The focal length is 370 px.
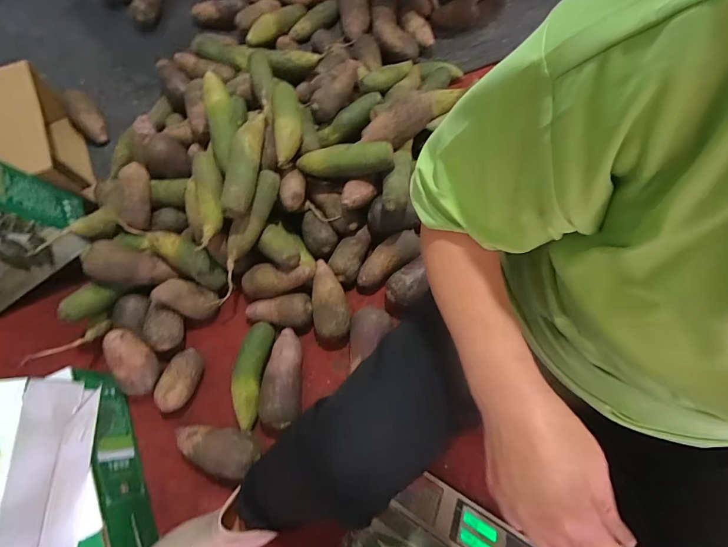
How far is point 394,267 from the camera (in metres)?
0.765

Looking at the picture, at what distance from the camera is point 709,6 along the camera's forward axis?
0.138 meters

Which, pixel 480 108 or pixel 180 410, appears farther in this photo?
pixel 180 410

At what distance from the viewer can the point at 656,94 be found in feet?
0.522

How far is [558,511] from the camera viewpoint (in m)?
0.214

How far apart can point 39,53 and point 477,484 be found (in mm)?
1604

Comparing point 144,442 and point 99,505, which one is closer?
point 99,505

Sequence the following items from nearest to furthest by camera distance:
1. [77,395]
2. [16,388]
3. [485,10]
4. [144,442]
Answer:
[16,388] → [77,395] → [144,442] → [485,10]

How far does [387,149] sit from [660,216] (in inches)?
21.95

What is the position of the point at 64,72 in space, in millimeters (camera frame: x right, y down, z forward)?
(-888, -596, 1094)

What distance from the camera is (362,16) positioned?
1015 millimetres

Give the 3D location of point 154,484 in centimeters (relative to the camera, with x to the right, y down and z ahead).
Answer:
(-39.2, 39.5, 69.0)

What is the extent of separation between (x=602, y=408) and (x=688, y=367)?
5.20 inches

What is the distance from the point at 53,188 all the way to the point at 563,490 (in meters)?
0.965

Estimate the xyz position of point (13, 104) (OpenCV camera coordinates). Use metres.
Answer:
(-0.826, -0.397, 0.868)

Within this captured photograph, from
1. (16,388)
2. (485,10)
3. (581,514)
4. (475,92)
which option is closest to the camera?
(581,514)

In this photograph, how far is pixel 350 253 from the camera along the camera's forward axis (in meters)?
0.764

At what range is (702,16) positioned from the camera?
140mm

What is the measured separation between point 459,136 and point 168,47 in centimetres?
131.3

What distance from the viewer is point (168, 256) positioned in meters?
0.727

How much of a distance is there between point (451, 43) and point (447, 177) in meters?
0.964

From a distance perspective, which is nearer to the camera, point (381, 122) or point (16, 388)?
point (16, 388)

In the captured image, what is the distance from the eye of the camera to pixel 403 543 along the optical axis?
538mm
